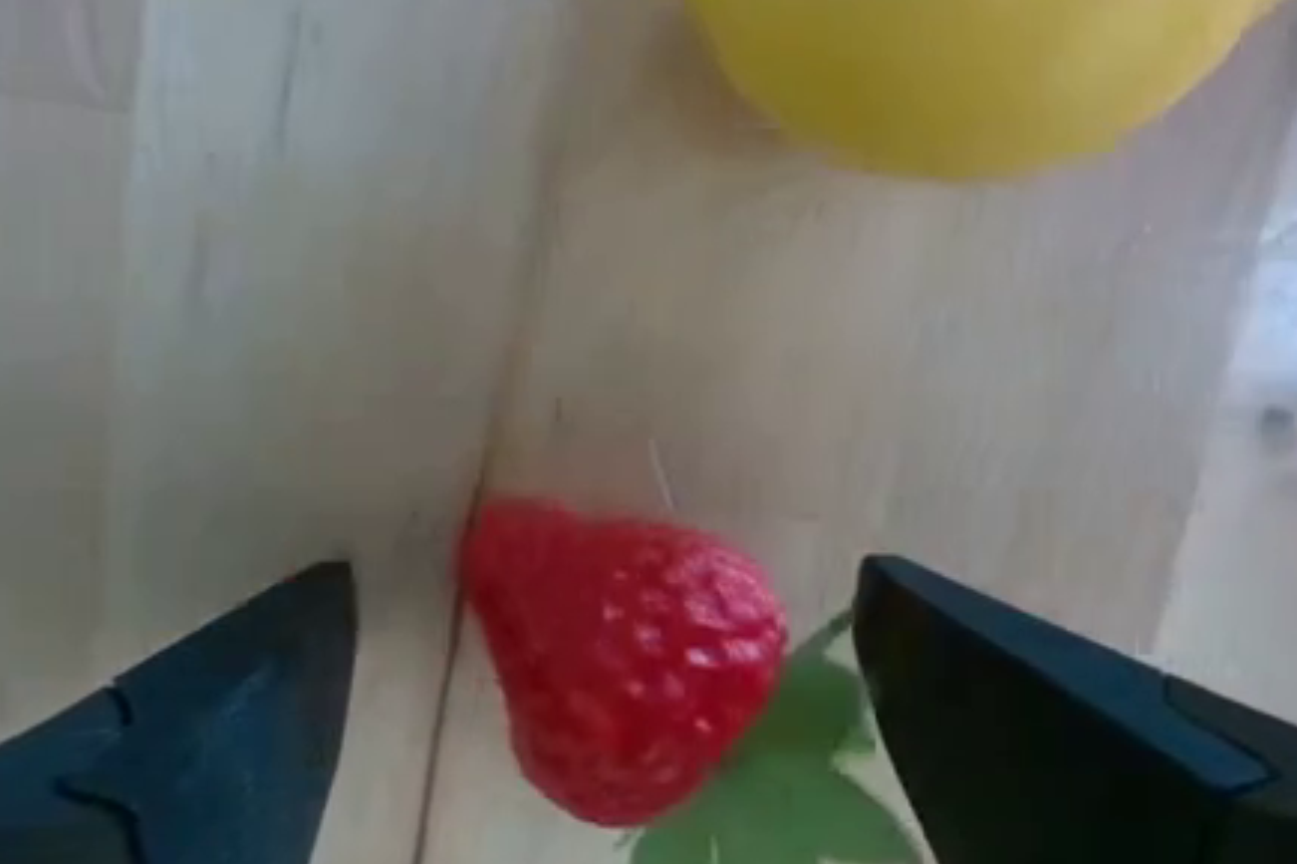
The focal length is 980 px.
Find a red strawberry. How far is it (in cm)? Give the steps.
Position in the image: (632, 614)
Edge pixels: (581, 817), (638, 521)
Size in pixels = √((638 − 581)² + (817 − 521)²) = 301 px
True size ≈ 3.0 cm
Depth = focal length × true size ÷ size in pixels = 980 × 3.0 ÷ 301 = 9.8 cm
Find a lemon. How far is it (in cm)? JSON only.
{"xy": [963, 46], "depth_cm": 7.5}
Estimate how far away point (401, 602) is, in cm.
11.1
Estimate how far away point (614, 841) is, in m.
0.122
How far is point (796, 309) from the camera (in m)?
0.112
